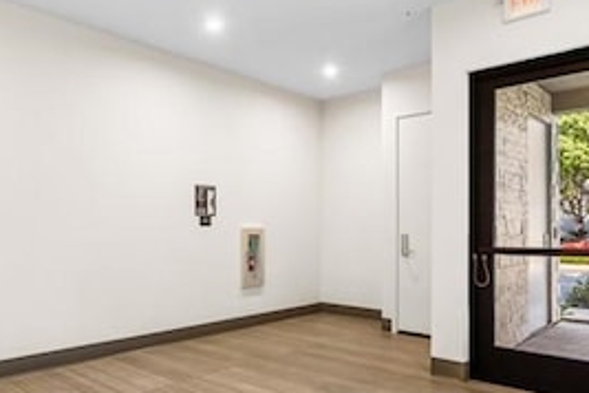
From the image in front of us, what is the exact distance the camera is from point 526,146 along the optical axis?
13.7 ft

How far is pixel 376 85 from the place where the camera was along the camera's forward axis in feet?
22.7

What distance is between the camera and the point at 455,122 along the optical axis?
4327 millimetres

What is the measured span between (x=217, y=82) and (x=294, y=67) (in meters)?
0.96

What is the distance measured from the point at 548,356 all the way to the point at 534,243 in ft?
2.87

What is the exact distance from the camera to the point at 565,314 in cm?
408

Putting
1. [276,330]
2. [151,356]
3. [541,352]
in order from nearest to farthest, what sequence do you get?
[541,352] < [151,356] < [276,330]

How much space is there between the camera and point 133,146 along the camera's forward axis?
520cm

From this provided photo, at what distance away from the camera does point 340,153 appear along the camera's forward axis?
7.35 m

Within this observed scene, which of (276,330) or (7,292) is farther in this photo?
(276,330)

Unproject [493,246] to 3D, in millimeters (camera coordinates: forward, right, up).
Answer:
(4111, 1620, -433)

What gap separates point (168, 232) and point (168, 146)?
3.17 feet

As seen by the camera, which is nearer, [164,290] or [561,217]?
[561,217]

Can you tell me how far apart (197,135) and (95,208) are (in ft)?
5.08

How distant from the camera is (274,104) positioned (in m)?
6.87

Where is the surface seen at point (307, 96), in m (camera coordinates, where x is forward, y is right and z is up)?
(7.40, 0.16, 1.44)

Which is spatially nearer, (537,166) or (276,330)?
(537,166)

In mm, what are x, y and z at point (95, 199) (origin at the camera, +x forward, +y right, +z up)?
(4838, -1997, -57)

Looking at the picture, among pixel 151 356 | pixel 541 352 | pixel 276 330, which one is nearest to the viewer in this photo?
pixel 541 352

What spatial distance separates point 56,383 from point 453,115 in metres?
4.05

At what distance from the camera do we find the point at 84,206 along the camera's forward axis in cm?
474

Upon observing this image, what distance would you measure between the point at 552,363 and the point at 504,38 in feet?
8.40

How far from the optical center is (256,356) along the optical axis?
4851 mm
